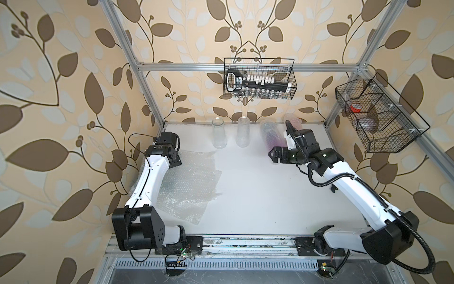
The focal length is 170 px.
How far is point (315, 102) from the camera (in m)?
1.133
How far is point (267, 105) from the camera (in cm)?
115.0
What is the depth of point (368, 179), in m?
0.889
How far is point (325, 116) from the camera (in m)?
1.215
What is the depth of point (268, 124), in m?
1.090
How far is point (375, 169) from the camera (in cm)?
85.7
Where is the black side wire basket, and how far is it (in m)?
(374, 109), 0.816 m
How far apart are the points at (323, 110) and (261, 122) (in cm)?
44.0
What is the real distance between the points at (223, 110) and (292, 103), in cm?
45.5
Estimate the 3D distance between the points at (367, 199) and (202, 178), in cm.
72.4
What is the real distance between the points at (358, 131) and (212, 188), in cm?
73.7
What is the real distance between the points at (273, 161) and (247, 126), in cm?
34.0
